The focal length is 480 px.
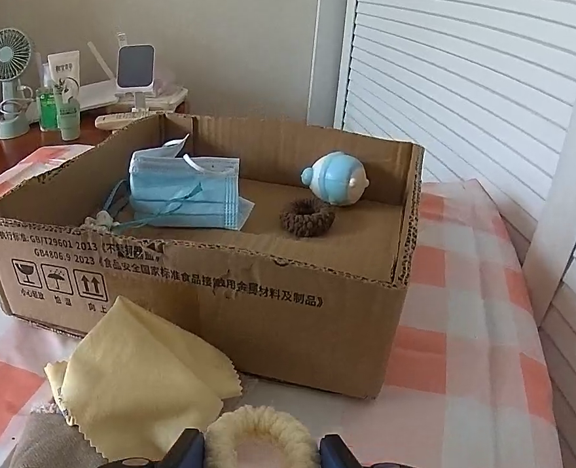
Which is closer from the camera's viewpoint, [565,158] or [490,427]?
[490,427]

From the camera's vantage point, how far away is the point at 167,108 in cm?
89.7

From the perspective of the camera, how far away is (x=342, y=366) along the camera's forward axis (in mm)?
238

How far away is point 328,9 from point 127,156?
2.479 ft

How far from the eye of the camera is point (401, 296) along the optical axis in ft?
0.702

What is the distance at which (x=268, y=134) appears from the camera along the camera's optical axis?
45.5cm

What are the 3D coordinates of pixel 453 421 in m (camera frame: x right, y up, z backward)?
(0.091, -0.098, -0.239)

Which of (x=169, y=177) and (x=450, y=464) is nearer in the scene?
(x=450, y=464)

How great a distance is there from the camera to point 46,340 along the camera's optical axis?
27.9 cm

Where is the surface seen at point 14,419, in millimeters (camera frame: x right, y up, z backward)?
(-150, -95, -221)

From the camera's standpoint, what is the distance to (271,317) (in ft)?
0.770

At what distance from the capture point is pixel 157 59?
3.324 feet

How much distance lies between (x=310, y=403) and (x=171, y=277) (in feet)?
0.324

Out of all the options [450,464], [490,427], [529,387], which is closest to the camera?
[450,464]

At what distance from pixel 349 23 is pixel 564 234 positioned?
0.778 m

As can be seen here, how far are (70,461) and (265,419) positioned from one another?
0.108m

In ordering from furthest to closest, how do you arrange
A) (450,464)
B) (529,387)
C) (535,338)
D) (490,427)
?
1. (535,338)
2. (529,387)
3. (490,427)
4. (450,464)

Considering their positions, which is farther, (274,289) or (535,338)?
(535,338)

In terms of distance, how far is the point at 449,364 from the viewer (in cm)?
27.8

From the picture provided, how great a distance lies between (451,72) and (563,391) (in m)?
0.434

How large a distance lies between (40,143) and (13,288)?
587 mm

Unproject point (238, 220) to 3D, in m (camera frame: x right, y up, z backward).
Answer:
(-0.037, 0.010, -0.372)

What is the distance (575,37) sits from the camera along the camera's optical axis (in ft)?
1.223
